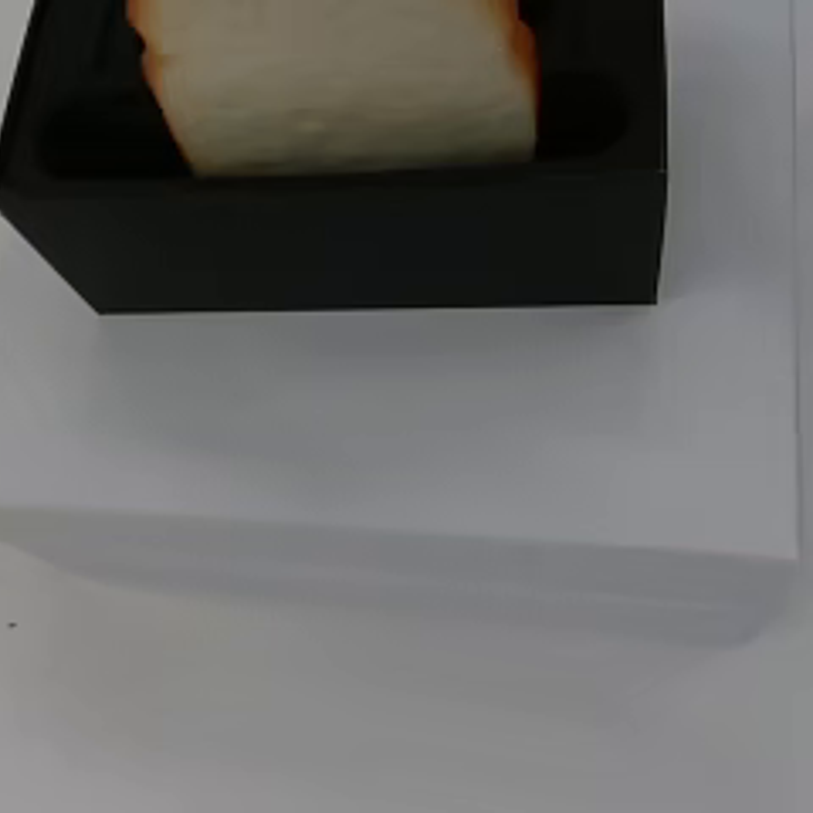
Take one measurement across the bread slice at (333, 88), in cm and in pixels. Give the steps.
True span ≈ 10.1 cm
Opposite edges: (154, 88), (533, 88)
Span in the image = 533 - 154 = 379 px
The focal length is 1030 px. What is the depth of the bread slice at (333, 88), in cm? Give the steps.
Distance from the camera = focal length × true span / span in the image = 1030 × 10.1 / 379 = 27.4 cm
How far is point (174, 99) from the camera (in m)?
0.281
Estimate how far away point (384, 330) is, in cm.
34.8
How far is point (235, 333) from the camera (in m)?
0.353
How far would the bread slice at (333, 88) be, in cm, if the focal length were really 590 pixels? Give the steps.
Distance from the camera = focal length × true span / span in the image = 590 × 10.1 / 379 = 15.7 cm
